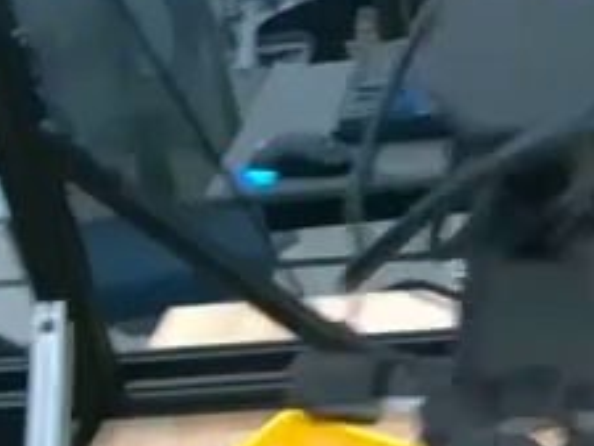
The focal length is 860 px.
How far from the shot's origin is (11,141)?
605mm

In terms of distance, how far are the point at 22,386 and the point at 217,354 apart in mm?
161

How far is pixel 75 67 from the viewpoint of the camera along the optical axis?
2.029 m

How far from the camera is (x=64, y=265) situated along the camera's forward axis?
64.1 cm

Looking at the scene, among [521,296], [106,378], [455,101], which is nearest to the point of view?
[455,101]

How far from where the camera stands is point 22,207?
2.049 ft

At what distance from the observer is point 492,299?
1.003 ft

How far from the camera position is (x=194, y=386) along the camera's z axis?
2.258 ft

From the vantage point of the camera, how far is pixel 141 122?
6.879 feet

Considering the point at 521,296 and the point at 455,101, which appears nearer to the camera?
the point at 455,101

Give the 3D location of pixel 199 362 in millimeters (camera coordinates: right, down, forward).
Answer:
(-78, 116, 714)

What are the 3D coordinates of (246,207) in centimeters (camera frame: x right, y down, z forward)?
(-4.9, -1.5, 93.3)

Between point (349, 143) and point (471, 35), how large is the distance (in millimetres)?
751

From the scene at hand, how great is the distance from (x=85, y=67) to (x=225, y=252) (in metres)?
1.510

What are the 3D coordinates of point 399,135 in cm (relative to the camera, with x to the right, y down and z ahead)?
(12.6, -10.2, 103.1)

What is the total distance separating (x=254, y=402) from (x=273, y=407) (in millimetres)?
15

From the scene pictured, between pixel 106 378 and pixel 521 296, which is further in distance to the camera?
pixel 106 378

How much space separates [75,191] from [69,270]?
0.192 feet

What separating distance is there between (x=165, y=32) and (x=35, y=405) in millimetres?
1541

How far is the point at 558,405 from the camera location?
11.48 inches

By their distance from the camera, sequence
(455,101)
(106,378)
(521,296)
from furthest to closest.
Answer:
(106,378) → (521,296) → (455,101)

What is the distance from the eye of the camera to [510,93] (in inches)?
10.37
